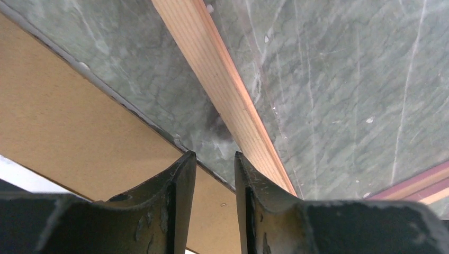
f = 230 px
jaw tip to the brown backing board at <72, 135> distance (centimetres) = 8.5
